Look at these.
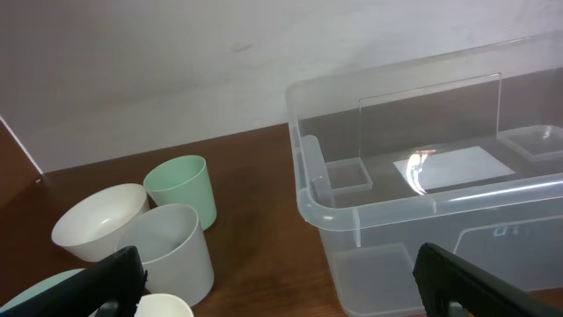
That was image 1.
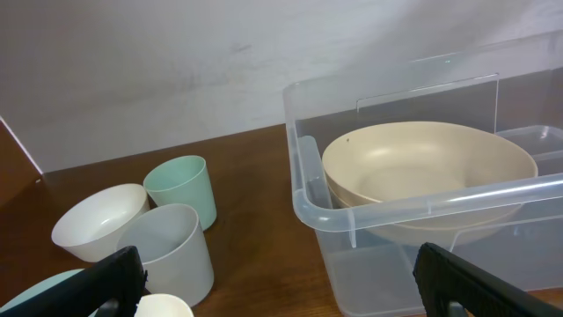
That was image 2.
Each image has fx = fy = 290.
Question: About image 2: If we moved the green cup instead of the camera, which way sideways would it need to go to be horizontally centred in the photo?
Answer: Right

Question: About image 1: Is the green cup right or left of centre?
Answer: Left

